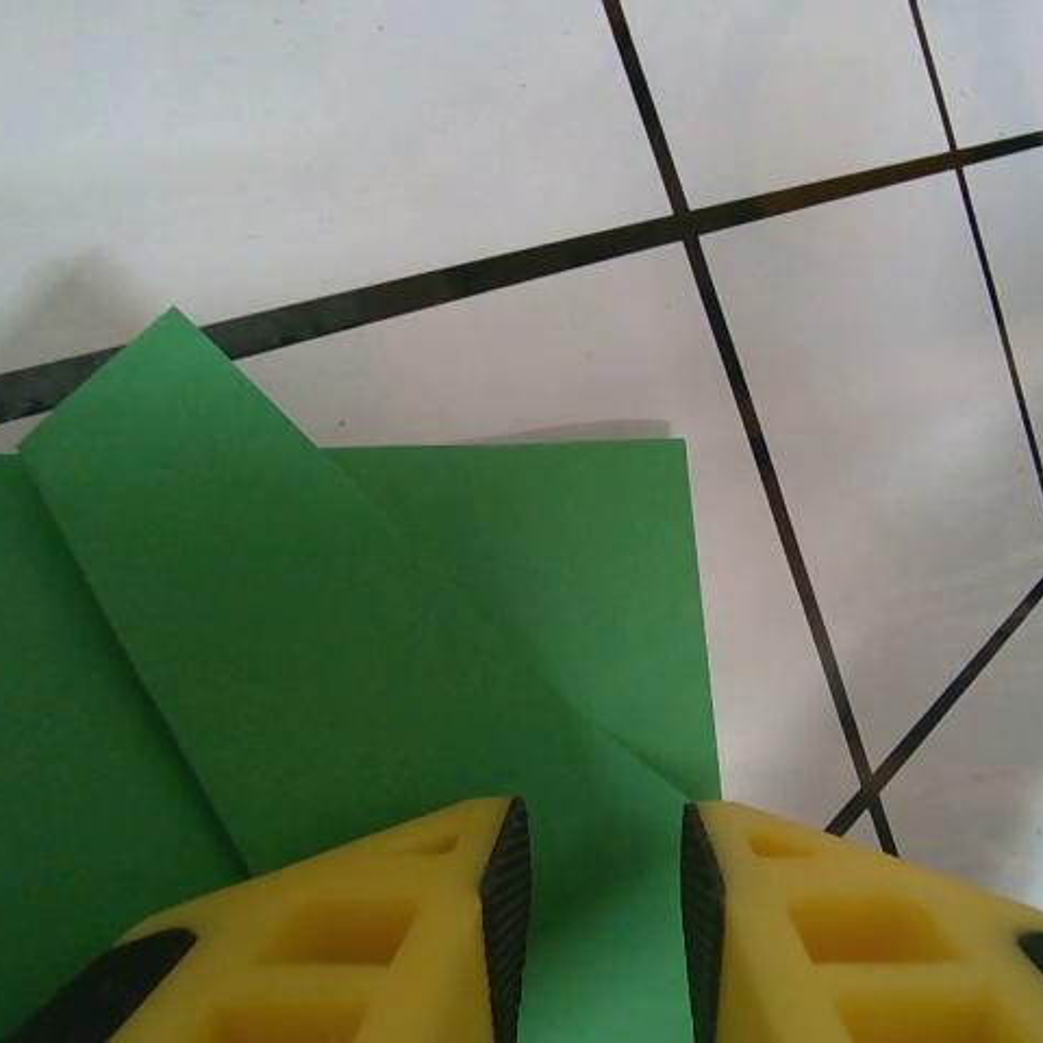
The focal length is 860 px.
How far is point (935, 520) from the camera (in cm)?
17.2
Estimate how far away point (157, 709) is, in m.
0.077
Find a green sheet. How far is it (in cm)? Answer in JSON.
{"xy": [598, 629], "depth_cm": 10.9}
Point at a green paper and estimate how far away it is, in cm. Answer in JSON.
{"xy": [342, 696], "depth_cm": 8.7}
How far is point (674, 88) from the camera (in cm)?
13.3
